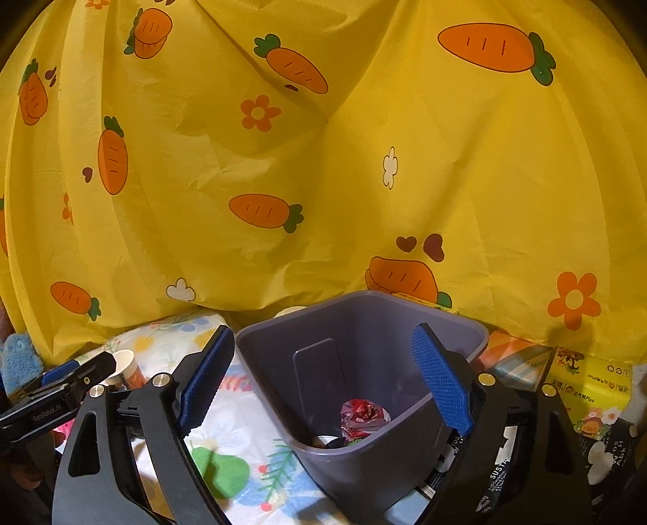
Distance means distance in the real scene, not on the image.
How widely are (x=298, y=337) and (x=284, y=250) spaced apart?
272mm

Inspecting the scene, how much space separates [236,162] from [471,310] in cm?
54.1

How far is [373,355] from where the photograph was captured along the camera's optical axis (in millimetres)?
395

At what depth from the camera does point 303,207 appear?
1.831 feet

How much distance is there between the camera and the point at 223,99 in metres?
0.40

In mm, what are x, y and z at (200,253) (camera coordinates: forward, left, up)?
(492, 259, 23)

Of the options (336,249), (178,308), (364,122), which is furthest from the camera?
(336,249)

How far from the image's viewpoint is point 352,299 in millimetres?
386

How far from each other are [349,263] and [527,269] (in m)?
0.39

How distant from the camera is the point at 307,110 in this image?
46.0cm

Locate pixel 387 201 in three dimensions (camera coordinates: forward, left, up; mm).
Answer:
(409, -113, 108)

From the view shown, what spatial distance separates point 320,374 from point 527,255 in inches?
13.78

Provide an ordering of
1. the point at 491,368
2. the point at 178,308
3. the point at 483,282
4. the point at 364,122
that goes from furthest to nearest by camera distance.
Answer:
the point at 178,308 > the point at 364,122 > the point at 483,282 > the point at 491,368

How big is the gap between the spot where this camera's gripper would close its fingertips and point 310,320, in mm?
232

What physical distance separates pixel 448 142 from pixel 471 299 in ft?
0.80

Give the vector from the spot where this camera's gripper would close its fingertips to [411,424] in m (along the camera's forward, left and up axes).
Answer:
(0.015, -0.063, -0.079)

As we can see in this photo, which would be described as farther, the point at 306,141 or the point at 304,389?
the point at 306,141

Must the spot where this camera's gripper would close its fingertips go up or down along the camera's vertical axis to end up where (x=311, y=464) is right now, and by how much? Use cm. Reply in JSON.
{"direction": "down", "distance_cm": 11.2}

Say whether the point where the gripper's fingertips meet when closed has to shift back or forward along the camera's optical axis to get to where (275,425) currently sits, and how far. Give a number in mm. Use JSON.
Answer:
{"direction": "forward", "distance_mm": 20}

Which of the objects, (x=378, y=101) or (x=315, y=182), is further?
(x=315, y=182)

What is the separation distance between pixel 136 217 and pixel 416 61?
0.54m

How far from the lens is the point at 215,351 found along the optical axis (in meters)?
0.09

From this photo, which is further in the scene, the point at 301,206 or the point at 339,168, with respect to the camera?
the point at 301,206

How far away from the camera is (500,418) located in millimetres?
48

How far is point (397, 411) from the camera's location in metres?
0.35

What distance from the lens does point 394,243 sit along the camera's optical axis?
0.42 meters

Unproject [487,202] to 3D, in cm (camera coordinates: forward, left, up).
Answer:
(27.6, -22.3, 8.3)
